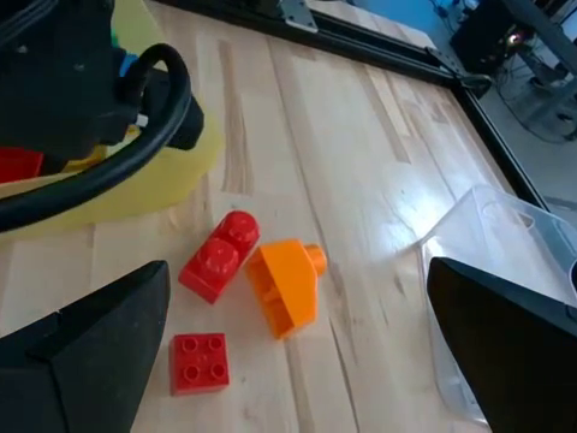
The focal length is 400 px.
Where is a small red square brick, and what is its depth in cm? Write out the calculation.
Position in the image: (201, 360)
Endpoints: (196, 334), (201, 393)
Size in pixels = √((201 − 196)² + (393 − 334)²) = 59 px
Real size ≈ 3.3 cm
Depth = focal length × real size ÷ size in pixels = 400 × 3.3 ÷ 59 = 22.4 cm
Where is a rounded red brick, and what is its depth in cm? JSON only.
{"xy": [219, 255], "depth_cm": 26.0}
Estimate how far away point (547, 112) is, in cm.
319.5
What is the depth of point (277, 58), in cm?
50.4
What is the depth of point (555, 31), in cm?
297.9
